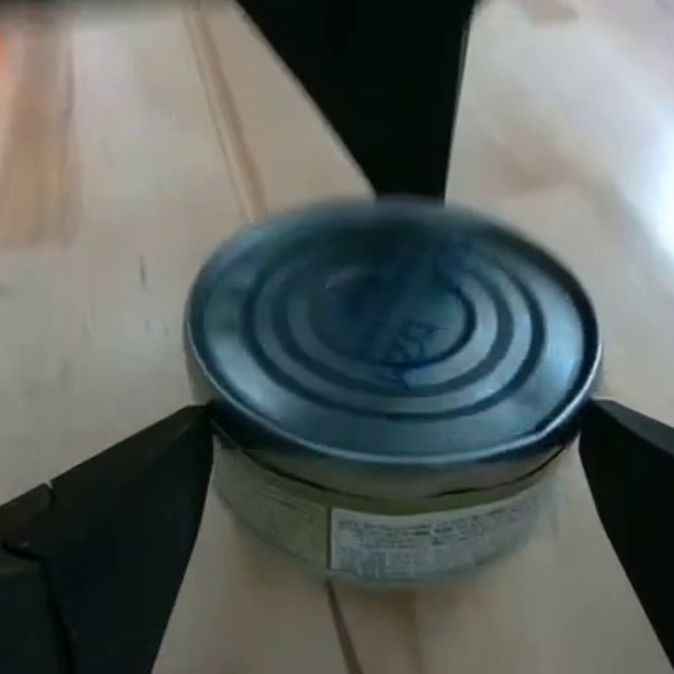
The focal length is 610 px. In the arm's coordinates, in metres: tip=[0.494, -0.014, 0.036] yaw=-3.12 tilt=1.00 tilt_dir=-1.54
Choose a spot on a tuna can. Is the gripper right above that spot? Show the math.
Tuna can: at (395, 339)
Going straight down, the gripper lands at: (409, 442)
Gap right in the picture ≈ -0.002 m
Gap up in the picture ≈ 0.015 m
Picture right, in the arm's axes = (cos(yaw), sin(yaw)) = (cos(-3.12), sin(-3.12)) = (-1.000, -0.022)
Picture up, in the arm's axes = (-sin(yaw), cos(yaw)) = (0.022, -1.000)
Move = gap right · picture right + gap up · picture up = -0.002 · (-1.000, -0.022) + 0.015 · (0.022, -1.000) = (0.002, -0.015) m
Goal = tip + move = (0.494, -0.014) + (0.002, -0.015) = (0.496, -0.029) m
Distance to move = √(0.002² + (-0.015)²) = 0.015 m
Lined up (within 0.02 m)? 0.015 < 0.02, so yes
